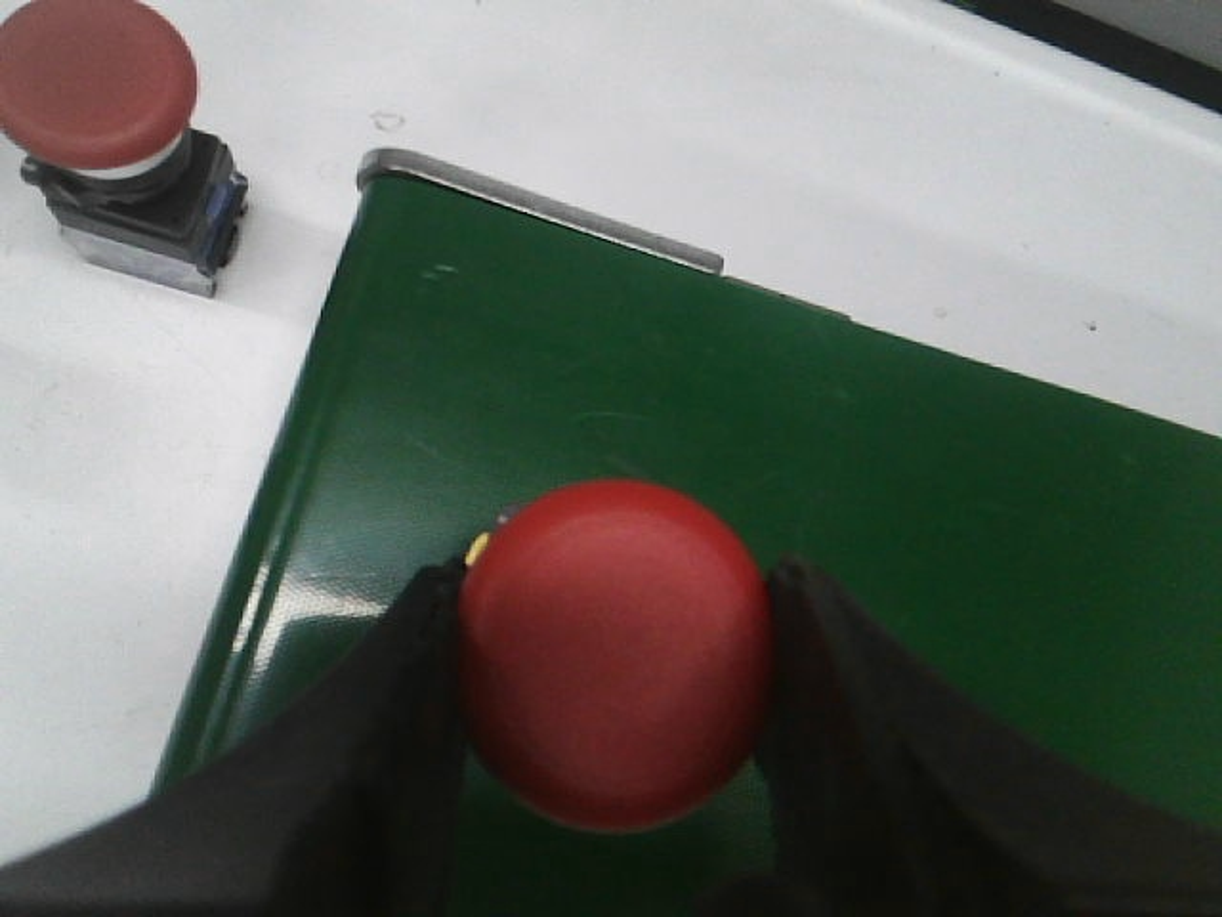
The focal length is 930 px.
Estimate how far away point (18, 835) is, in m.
0.213
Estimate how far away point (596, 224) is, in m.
0.204
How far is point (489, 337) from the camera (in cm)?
19.3
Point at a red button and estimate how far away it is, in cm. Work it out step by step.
Location: (617, 625)
Endpoints: (615, 482), (615, 830)
Apparent span = 830 - 482 = 348 px
True span: about 4.2 cm
Depth = focal length * true span / apparent span = 930 * 4.2 / 348 = 11.2 cm
